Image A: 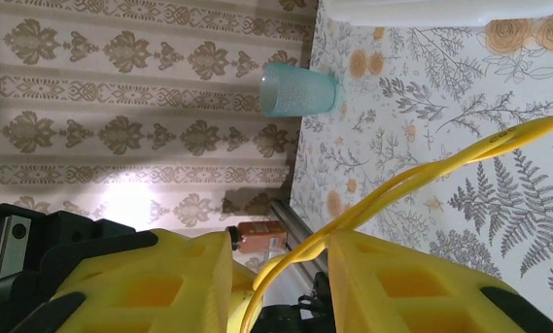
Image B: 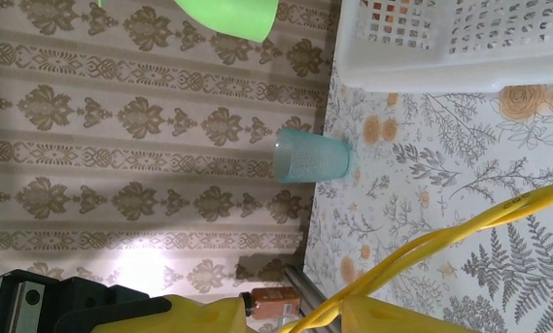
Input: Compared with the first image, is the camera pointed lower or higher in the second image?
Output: Higher
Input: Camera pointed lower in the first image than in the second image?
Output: Yes
